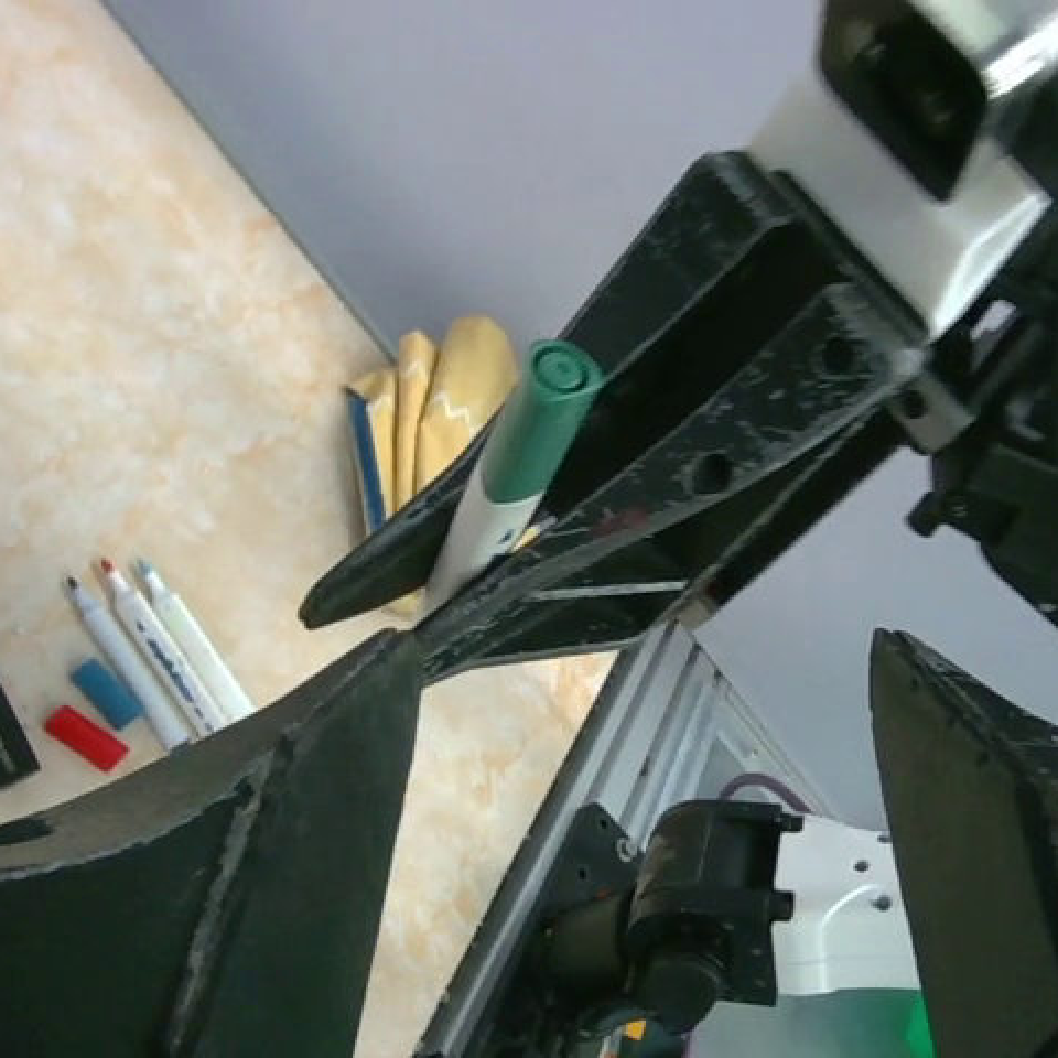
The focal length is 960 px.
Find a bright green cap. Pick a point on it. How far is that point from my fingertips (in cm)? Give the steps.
Where the fingertips would meet: at (643, 653), depth ≈ 14.9 cm
Bright green cap: at (547, 406), depth ≈ 14.6 cm
Forward = object depth − fingertip depth = 14.6 − 14.9 = -0.3 cm
Right of the fingertips ≈ -1.5 cm
Down from the fingertips ≈ -3.8 cm
Straight-line distance = √(forward² + right² + down²) = √((-0.3)² + (-1.5)² + (-3.8)²) = 4.1 cm
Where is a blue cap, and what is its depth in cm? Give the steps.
Location: (93, 677)
Edge pixels: (81, 663), (131, 721)
Apparent size = √((131 − 81)² + (721 − 663)²) = 77 px
Actual size ≈ 3.1 cm
Distance from the camera = focal length × actual size ÷ apparent size = 960 × 3.1 ÷ 77 = 38.6 cm
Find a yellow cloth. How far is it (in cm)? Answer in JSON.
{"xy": [430, 397], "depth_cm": 58.3}
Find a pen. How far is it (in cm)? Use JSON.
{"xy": [80, 596], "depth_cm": 39.4}
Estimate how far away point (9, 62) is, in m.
0.50
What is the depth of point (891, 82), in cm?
17.4
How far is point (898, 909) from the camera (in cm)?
39.8
